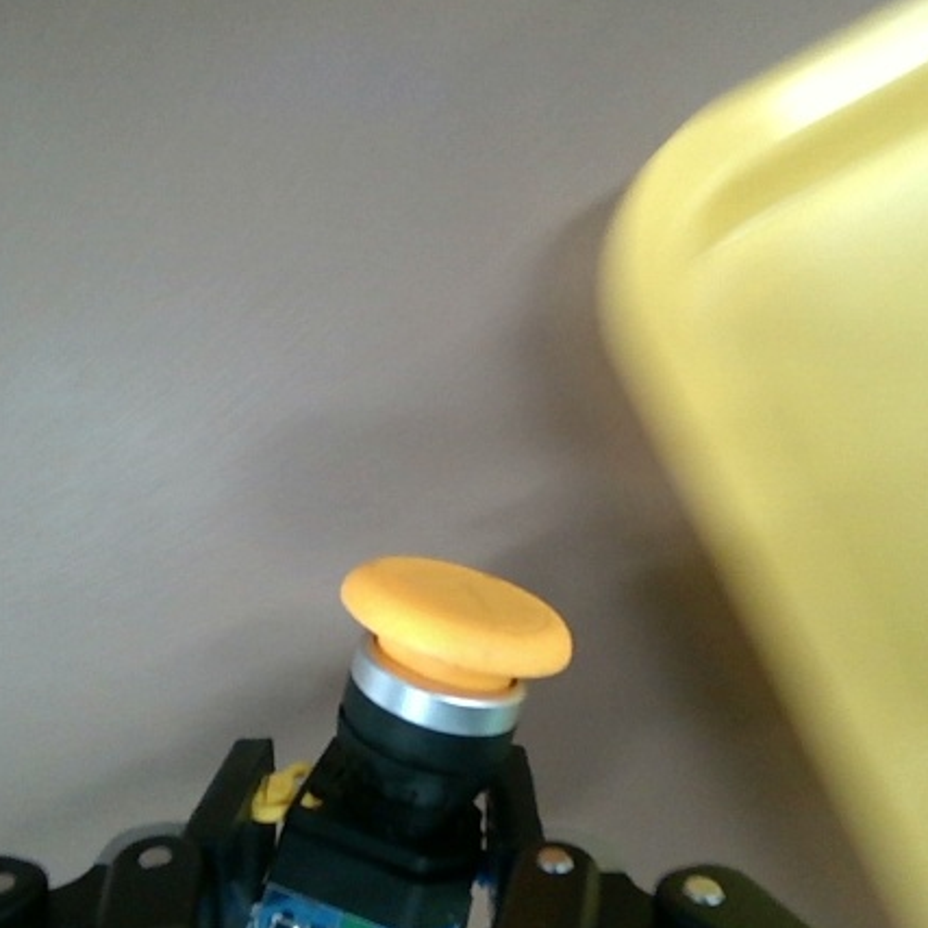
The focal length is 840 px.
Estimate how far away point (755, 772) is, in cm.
21.1
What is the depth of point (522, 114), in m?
0.200
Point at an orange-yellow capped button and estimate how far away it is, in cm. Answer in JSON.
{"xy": [455, 618], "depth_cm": 13.7}
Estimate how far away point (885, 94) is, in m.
0.185
